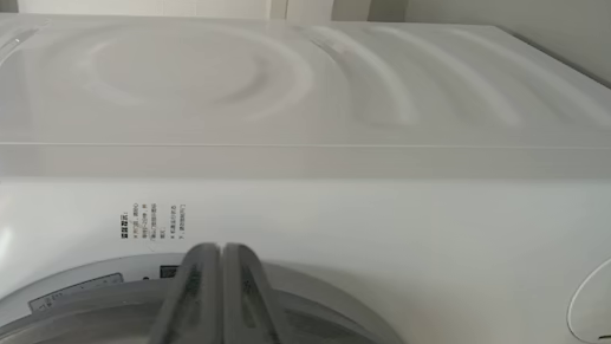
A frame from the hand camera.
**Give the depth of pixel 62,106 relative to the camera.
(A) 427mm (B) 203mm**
A

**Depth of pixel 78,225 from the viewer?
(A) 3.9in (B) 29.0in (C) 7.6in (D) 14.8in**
D

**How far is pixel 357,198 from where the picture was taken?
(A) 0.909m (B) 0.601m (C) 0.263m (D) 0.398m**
D

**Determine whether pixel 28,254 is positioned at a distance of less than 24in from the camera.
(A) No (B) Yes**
B

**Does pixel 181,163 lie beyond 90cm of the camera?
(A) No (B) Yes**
A

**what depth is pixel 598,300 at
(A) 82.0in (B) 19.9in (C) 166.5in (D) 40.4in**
B

